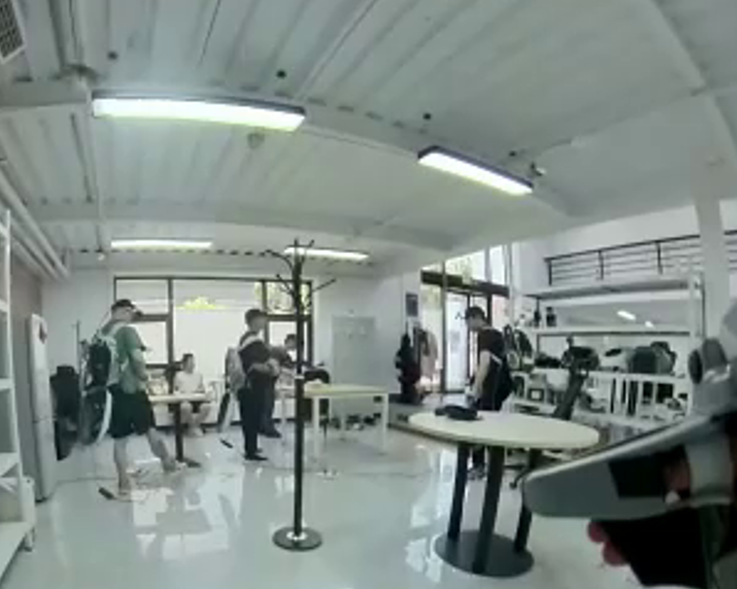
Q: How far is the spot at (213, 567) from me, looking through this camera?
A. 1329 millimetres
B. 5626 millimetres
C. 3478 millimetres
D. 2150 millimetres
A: A
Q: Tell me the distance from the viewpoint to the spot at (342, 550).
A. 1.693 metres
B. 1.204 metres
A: A
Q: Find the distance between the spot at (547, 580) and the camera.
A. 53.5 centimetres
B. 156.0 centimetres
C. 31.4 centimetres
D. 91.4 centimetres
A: B
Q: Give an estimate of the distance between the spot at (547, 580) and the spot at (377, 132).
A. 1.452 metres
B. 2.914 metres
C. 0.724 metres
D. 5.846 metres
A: B
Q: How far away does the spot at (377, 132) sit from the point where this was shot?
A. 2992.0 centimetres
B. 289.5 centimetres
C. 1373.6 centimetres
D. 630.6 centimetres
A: B
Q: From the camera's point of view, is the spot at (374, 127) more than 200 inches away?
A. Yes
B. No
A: B
